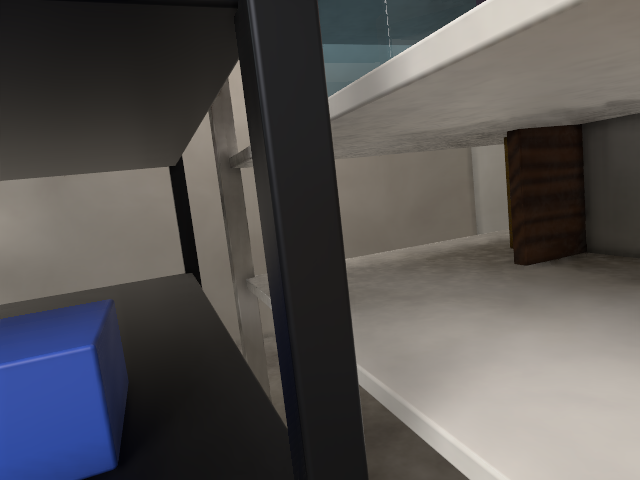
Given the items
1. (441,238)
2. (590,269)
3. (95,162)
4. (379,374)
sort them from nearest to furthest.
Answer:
(379,374)
(590,269)
(95,162)
(441,238)

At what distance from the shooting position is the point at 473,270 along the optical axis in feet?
3.372

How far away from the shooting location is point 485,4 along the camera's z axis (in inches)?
10.98

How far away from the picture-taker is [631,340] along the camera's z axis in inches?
21.64

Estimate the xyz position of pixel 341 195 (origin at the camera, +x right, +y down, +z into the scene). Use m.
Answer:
(0.113, -0.234, 2.241)

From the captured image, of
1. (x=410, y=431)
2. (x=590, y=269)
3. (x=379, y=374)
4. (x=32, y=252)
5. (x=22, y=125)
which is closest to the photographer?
(x=379, y=374)

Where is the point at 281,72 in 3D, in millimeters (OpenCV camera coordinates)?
(-26, -111, 283)

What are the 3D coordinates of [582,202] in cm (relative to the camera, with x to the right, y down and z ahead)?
(65.6, -9.4, 106.6)

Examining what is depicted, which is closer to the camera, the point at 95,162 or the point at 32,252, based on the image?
the point at 95,162

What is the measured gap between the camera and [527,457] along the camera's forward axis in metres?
0.354

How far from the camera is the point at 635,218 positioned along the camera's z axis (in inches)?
37.75

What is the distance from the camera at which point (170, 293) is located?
1219 mm

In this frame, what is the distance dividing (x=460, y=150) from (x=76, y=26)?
2.445m

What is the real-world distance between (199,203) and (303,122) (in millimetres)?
1779

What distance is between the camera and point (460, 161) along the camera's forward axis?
8.218ft

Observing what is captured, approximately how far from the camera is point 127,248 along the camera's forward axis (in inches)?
74.11

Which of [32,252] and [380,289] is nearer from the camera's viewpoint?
[380,289]

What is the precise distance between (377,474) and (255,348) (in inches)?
18.64

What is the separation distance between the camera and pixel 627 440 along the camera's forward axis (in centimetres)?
36.0

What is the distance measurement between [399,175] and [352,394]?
213.6 centimetres

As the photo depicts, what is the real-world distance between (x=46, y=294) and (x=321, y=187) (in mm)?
1891

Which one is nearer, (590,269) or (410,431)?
(590,269)

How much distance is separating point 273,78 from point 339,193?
1.965m
